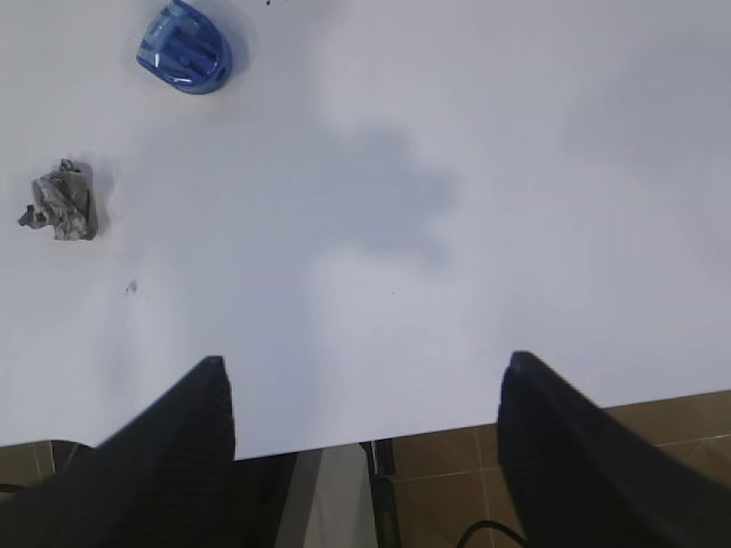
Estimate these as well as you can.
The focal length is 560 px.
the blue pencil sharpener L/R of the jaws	left
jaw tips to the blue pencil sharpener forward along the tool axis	18.4 cm
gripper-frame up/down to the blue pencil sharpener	5.1 cm up
